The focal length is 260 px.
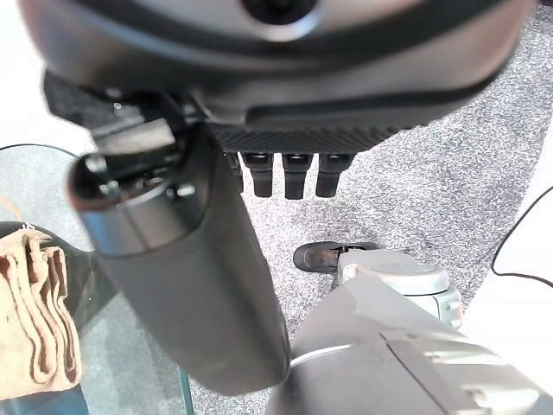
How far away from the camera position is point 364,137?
0.256 ft

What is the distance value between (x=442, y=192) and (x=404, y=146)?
0.431 ft

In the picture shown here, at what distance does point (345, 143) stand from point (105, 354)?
2.904ft

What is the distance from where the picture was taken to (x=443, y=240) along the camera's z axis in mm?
570

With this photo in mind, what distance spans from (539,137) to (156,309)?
779 mm

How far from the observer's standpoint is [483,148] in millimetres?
561

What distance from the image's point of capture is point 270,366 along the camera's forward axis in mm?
105

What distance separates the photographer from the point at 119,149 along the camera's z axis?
0.06 m

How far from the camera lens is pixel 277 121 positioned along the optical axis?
0.207ft

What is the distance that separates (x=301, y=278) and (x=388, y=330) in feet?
1.63

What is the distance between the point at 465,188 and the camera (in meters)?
0.57

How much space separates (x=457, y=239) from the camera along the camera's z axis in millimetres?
564

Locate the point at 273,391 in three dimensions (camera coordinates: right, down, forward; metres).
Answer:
(0.000, 0.082, 0.122)

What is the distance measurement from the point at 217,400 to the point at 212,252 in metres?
0.71

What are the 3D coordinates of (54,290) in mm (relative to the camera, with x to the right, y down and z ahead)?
(-276, 94, 333)

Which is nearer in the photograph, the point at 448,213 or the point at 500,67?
the point at 500,67

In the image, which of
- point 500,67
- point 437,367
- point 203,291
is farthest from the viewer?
point 437,367

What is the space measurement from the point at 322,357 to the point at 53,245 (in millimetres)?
403

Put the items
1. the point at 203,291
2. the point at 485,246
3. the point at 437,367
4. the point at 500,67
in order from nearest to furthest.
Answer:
the point at 500,67
the point at 203,291
the point at 437,367
the point at 485,246

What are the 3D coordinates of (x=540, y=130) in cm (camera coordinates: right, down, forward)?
(56.4, -18.2, 53.7)

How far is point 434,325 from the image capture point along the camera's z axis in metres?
0.14

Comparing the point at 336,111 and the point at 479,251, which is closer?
the point at 336,111

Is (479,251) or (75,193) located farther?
(479,251)
